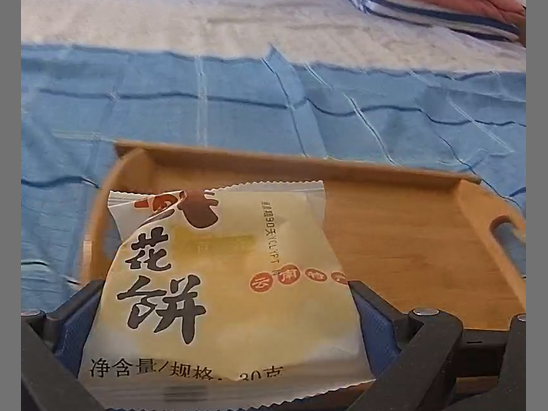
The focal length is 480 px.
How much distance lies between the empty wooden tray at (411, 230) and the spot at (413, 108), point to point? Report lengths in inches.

The distance is about 11.3 inches.

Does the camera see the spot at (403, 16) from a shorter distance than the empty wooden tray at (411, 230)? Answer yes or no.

no

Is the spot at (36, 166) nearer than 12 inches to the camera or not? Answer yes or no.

no

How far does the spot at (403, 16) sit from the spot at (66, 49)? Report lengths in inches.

That's roughly 38.5 inches.

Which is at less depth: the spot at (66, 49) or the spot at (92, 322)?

The spot at (92, 322) is closer.

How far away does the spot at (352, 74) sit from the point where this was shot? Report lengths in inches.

Close to 31.2 inches.

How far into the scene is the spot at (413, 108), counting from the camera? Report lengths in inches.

Maybe 25.2 inches.

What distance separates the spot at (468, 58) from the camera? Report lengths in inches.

It's roughly 41.2 inches from the lens.

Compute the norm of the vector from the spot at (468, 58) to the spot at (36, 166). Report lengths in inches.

Just about 39.5 inches.

